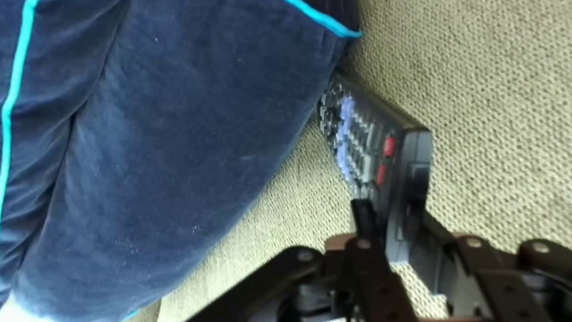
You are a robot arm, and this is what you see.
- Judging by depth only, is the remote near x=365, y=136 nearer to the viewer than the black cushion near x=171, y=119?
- Yes.
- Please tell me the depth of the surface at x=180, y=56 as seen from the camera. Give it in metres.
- Roughly 0.23 metres from the viewpoint.
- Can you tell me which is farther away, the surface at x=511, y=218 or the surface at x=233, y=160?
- The surface at x=233, y=160 is the farther one.
